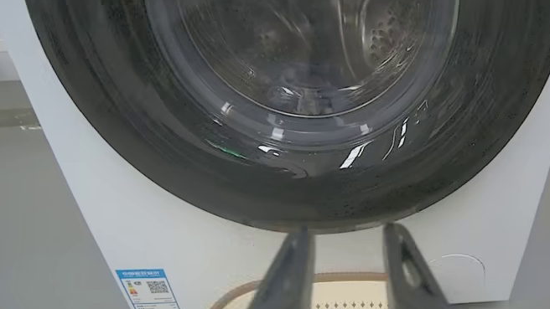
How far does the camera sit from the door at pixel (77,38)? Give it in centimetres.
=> ~37.3 centimetres
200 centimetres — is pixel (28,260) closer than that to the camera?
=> Yes
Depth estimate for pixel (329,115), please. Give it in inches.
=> ~17.9 inches
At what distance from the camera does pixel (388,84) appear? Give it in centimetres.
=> ~42.4 centimetres
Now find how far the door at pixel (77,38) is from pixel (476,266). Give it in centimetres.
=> ~53.4 centimetres
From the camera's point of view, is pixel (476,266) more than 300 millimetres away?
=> Yes
